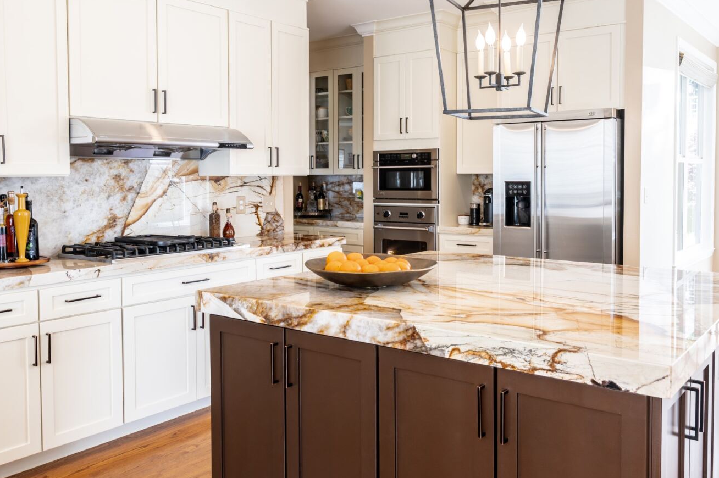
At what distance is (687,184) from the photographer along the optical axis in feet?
19.1

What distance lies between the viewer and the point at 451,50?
5325mm

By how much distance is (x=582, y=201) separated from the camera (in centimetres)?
460

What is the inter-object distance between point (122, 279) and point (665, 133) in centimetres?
388

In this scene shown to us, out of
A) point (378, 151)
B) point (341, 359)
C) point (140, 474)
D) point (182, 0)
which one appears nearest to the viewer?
point (341, 359)

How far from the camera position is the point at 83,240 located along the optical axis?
3.69m

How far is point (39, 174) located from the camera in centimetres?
320

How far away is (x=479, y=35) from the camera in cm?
199

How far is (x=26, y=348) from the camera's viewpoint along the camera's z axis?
2.94 metres

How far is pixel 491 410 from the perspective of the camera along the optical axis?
1.76 m

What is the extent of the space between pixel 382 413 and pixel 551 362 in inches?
23.5

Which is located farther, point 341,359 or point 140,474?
point 140,474

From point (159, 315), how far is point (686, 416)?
102 inches

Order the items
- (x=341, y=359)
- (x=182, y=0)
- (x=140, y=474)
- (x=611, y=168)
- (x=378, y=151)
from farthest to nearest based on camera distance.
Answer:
(x=378, y=151) > (x=611, y=168) > (x=182, y=0) > (x=140, y=474) > (x=341, y=359)

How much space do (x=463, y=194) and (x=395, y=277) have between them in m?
3.57

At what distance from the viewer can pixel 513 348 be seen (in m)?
1.62

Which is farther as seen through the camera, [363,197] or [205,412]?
[363,197]

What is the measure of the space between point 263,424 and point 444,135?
3.51 m

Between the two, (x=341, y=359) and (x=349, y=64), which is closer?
(x=341, y=359)

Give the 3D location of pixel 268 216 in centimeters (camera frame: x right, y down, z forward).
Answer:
(-65, -16, 475)

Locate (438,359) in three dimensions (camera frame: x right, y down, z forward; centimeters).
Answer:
(22, 33, 183)

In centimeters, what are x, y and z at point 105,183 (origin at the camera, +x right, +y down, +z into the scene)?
(-145, -32, 379)

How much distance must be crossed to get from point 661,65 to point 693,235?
6.88ft
